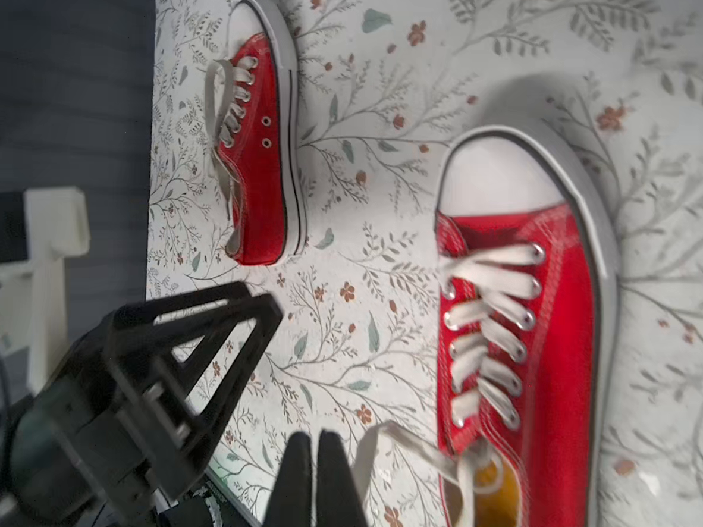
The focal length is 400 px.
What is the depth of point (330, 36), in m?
0.363
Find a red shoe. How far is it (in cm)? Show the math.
Position in the image: (251, 129)
Edges: (208, 132), (295, 128)
Size in the image = √((295 − 208)² + (132 − 128)²) = 87 px
Physical size ≈ 8.2 cm
Depth = focal length × physical size / size in the image = 400 × 8.2 / 87 = 37.7 cm
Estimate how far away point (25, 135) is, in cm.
58.8
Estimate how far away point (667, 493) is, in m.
0.198
